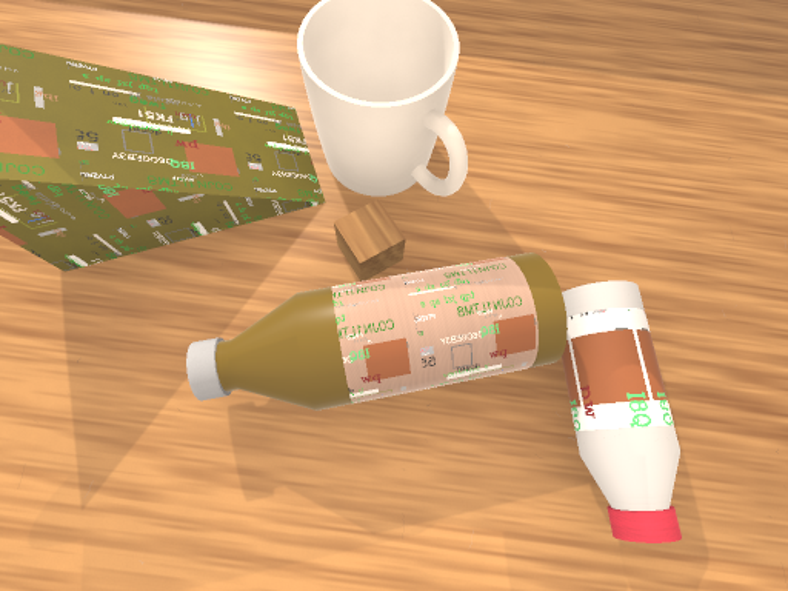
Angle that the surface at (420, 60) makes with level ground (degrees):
87 degrees
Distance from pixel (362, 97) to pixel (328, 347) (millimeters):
194mm
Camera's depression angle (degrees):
71 degrees
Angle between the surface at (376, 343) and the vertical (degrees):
72 degrees
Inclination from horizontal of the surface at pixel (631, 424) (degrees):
19 degrees
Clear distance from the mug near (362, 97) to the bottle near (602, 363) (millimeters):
83mm
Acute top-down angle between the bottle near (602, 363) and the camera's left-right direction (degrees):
87 degrees
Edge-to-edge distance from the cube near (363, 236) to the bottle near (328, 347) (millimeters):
13mm
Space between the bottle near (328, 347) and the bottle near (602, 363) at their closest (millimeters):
10mm
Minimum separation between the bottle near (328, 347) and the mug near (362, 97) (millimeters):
45mm
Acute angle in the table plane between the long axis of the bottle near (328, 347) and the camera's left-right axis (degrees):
11 degrees
